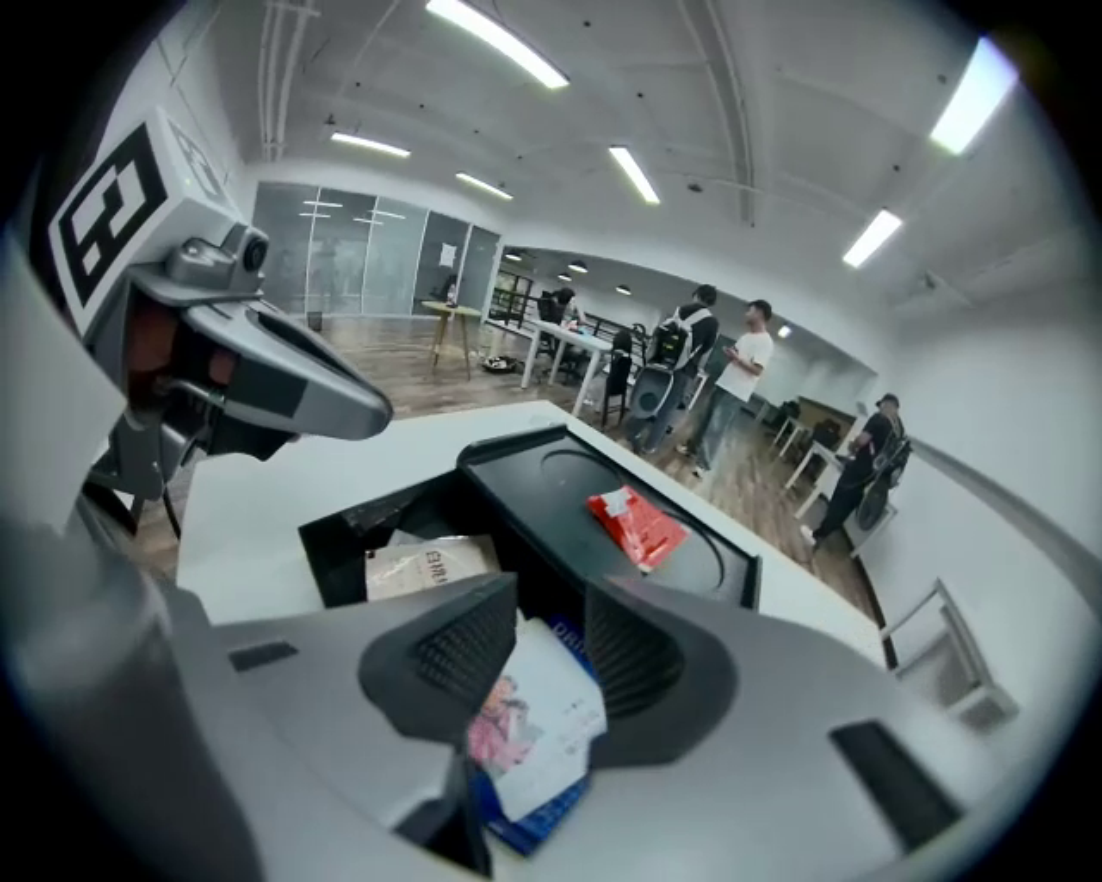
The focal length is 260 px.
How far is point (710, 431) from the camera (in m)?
2.13
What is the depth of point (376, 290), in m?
3.77
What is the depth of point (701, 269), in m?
3.24
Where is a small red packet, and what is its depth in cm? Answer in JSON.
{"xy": [644, 531], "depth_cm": 18.0}
